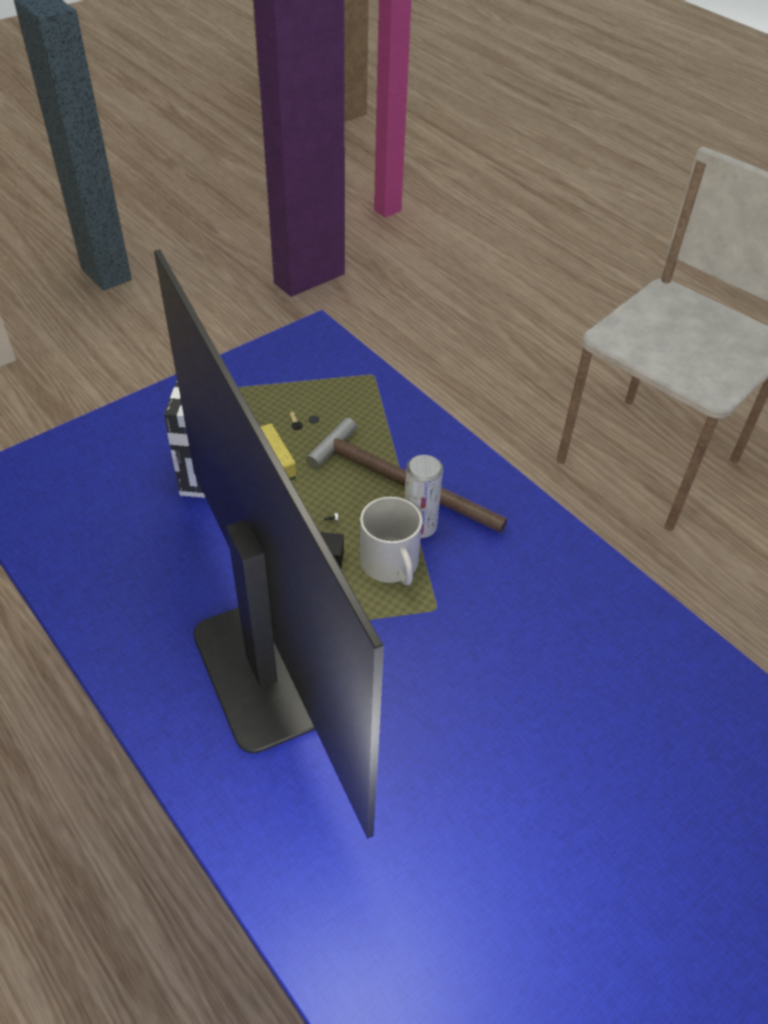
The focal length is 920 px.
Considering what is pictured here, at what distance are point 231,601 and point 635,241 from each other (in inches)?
112.58

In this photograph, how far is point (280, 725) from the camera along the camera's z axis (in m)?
1.18

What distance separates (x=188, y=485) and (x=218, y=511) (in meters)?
0.21

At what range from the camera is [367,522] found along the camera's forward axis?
4.416 ft

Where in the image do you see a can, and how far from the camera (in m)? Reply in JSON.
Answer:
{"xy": [424, 489], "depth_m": 1.316}

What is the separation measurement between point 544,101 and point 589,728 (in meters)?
3.97

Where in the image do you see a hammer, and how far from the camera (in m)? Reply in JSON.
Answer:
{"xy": [395, 473], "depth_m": 1.461}

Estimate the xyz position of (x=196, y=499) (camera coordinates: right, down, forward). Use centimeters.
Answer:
(-29.5, -2.0, 144.4)

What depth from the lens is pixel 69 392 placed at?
292.7cm

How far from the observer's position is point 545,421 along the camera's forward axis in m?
2.90

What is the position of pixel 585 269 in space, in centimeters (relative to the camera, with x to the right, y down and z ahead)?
(76.3, -91.9, 347.4)

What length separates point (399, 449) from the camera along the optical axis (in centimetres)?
153.2

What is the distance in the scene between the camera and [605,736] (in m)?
1.19

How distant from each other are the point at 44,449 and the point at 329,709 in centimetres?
80.6

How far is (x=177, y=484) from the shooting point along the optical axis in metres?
1.46

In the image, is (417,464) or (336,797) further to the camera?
(417,464)

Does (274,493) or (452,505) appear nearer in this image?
(274,493)

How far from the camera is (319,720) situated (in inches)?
40.64

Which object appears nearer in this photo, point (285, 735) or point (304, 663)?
point (304, 663)
